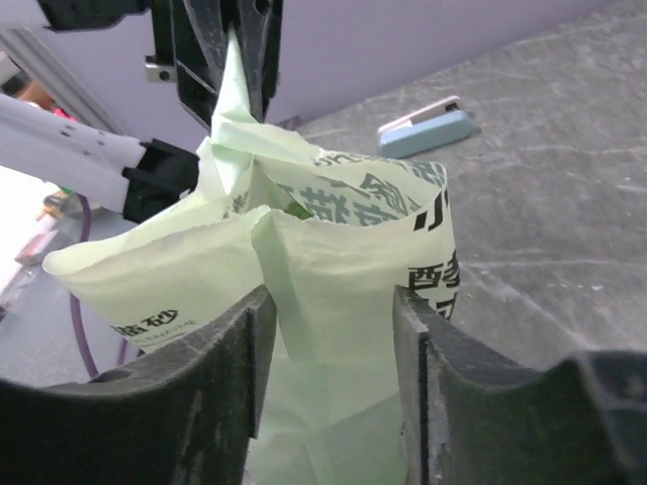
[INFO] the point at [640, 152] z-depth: 35 cm
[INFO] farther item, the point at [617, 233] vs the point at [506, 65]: The point at [506, 65]
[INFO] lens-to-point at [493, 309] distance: 33 cm
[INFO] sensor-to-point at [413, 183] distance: 14 cm
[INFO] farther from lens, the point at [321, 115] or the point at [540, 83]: The point at [321, 115]
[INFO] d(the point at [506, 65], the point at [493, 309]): 36 cm
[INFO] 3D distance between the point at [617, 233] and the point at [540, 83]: 24 cm
